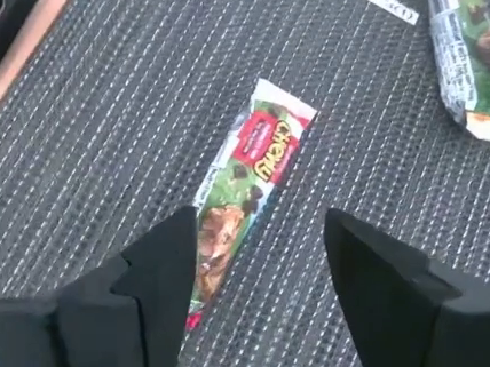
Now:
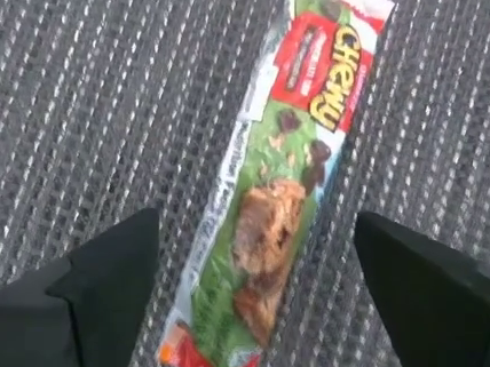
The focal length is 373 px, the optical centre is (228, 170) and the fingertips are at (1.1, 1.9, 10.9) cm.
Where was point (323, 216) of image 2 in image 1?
[256, 234]
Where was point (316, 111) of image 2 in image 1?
[258, 168]
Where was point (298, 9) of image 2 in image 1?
[256, 108]
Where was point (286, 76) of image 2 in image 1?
[243, 145]
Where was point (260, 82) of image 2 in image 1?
[227, 146]
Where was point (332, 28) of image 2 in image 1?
[275, 121]
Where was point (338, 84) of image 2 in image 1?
[273, 154]
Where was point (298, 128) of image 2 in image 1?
[246, 177]
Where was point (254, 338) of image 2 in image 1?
[200, 296]
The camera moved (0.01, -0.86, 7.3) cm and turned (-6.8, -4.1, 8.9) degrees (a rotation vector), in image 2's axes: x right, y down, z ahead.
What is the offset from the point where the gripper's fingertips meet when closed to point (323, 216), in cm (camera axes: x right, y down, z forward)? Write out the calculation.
In image 1: (256, 234)
Lens distortion: small
Without the rotation = (256, 234) rotated by (6.8, 4.1, -8.9) degrees = (289, 183)
Parallax in x = 289 - 323 = -34 px
Pixels from centre = 289 - 228 = 61 px
Depth = (focal length * move right - pixels from centre * move ahead) / parallax = (373 * 0.01 - 61 * 7.3) / (-34) = (3.73 - 445.3) / (-34) = -441.57 / (-34) = 13.0 cm
Right of the camera = (x - centre x) * depth / focal length = (323 - 228) * 13.0 / 373 = 3.3 cm
Down from the camera = (y - centre y) * depth / focal length = (216 - 170) * 13.0 / 373 = 1.6 cm
Offset = (right, down, depth) - fingertips = (3.3, 1.6, 13.0) - (1.1, 1.9, 10.9) = (2.2, -0.3, 2.1) cm
Between the fingers? no
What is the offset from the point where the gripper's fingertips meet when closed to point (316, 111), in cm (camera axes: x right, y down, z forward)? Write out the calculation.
In image 1: (258, 168)
Lens distortion: small
Without the rotation = (258, 168) rotated by (6.8, 4.1, -8.9) degrees = (281, 117)
Parallax in x = 281 - 316 = -35 px
Pixels from centre = 281 - 228 = 53 px
Depth = (focal length * move right - pixels from centre * move ahead) / parallax = (373 * 0.01 - 53 * 7.3) / (-35) = (3.73 - 386.9) / (-35) = -383.17 / (-35) = 10.9 cm
Right of the camera = (x - centre x) * depth / focal length = (316 - 228) * 10.9 / 373 = 2.6 cm
Down from the camera = (y - centre y) * depth / focal length = (111 - 170) * 10.9 / 373 = -1.7 cm
Offset = (right, down, depth) - fingertips = (2.6, -1.7, 10.9) - (1.1, 1.9, 10.9) = (1.5, -3.6, 0.0) cm
Between the fingers? no
